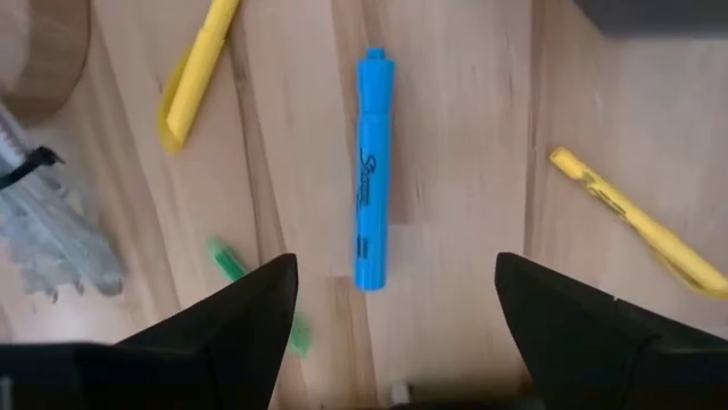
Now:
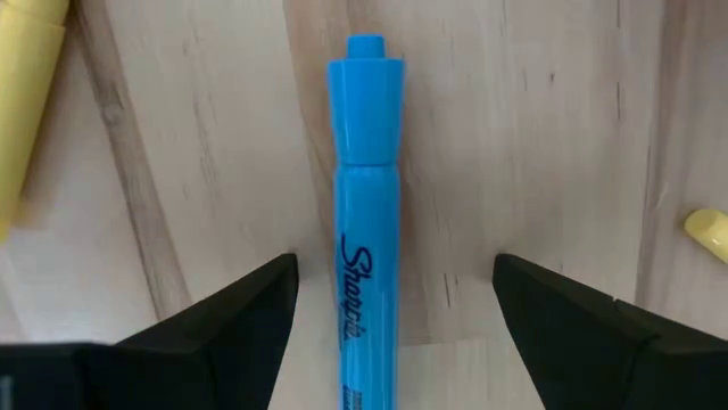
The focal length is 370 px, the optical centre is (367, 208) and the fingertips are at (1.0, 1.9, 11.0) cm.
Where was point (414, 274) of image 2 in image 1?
[399, 182]
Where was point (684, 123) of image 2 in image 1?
[546, 102]
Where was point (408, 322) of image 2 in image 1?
[396, 211]
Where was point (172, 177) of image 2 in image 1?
[269, 121]
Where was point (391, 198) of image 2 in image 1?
[387, 131]
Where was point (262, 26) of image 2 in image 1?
[322, 39]
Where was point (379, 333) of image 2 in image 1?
[378, 205]
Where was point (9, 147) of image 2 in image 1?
[191, 104]
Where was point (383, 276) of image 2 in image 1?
[382, 173]
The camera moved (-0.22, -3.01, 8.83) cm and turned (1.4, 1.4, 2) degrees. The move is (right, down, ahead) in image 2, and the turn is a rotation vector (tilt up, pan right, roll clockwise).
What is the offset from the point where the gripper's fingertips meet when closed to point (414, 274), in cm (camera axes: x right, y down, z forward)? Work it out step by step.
Same point in image 1: (399, 182)
Lens distortion: small
With the camera's turn undone = (399, 182) rotated by (-1.4, -1.4, -2) degrees = (389, 190)
Disparity in y = 190 - 274 = -84 px
Pixels from centre = 190 - 208 = -18 px
Depth = (focal length * move down - pixels from centre * move ahead) / disparity = (370 * (-3.01) - (-18) * 8.83) / (-84) = (-1113.7 - (-158.94)) / (-84) = -954.76 / (-84) = 11.4 cm
Right of the camera = (x - centre x) * depth / focal length = (414 - 367) * 11.4 / 370 = 1.4 cm
Down from the camera = (y - centre y) * depth / focal length = (274 - 208) * 11.4 / 370 = 2.0 cm
Offset = (right, down, depth) - fingertips = (1.4, 2.0, 11.4) - (1.0, 1.9, 11.0) = (0.4, 0.1, 0.4) cm
Is that point where the fingertips would close? yes
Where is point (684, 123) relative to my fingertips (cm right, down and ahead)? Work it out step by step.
Same point in image 1: (546, 102)
Lens distortion: small
With the camera's turn undone = (546, 102) rotated by (-1.4, -1.4, -2) degrees = (530, 107)
Disparity in x = 530 - 684 = -154 px
Pixels from centre = 530 - 367 = 163 px
Depth = (focal length * move right - pixels from centre * move ahead) / disparity = (370 * (-0.22) - 163 * 8.83) / (-154) = (-81.4 - 1439.29) / (-154) = -1520.69 / (-154) = 9.9 cm
Right of the camera = (x - centre x) * depth / focal length = (684 - 367) * 9.9 / 370 = 8.5 cm
Down from the camera = (y - centre y) * depth / focal length = (123 - 208) * 9.9 / 370 = -2.3 cm
Offset = (right, down, depth) - fingertips = (8.5, -2.3, 9.9) - (1.0, 1.9, 11.0) = (7.5, -4.2, -1.1) cm
Is that point where the fingertips would close? no
